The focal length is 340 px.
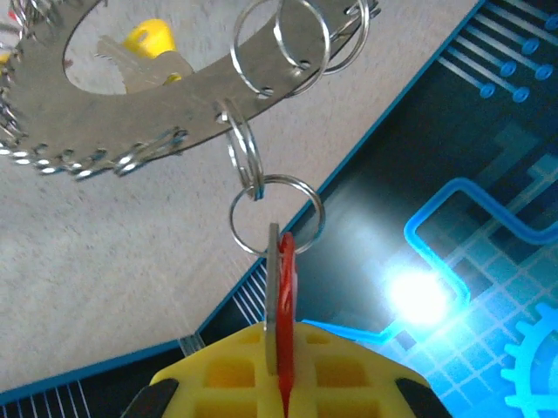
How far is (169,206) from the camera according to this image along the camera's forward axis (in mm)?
410

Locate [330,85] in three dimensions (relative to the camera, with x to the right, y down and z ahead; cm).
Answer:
(6.3, -15.8, 42.3)

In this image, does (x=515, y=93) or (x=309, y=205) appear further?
(x=309, y=205)

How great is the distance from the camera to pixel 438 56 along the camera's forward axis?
0.539 metres

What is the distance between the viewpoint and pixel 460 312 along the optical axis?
512 mm

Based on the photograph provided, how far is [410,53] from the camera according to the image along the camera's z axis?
0.472 meters

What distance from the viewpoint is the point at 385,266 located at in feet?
1.901

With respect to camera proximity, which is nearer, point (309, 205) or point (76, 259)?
point (76, 259)

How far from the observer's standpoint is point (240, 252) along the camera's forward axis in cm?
61.4

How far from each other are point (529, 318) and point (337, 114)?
1.263ft

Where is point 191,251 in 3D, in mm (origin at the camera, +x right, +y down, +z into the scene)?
(-134, 58, 514)

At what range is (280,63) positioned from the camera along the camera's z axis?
0.527 ft

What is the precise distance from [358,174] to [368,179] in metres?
0.021

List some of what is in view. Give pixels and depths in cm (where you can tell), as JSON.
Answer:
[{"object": "yellow-headed key", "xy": [146, 42]}, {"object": "flat grey keyring", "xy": [174, 96]}, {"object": "small split ring", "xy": [275, 213]}, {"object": "red-headed key", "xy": [287, 270], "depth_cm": 6.7}]

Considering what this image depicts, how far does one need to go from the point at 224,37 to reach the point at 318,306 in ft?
1.644

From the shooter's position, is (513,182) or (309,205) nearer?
(513,182)

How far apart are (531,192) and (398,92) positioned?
0.236m

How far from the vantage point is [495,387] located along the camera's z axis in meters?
0.482
